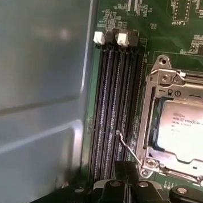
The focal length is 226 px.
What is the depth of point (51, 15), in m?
0.147
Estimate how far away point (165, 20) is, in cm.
16.9
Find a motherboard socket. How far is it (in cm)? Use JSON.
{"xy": [198, 82], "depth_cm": 15.8}
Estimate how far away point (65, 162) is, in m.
0.204
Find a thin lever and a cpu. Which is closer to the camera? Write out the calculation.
Thin lever: at (130, 150), depth ~ 19.3 cm
Cpu: at (190, 132), depth ~ 16.3 cm
Depths: 16.3 < 19.3
Closer: cpu
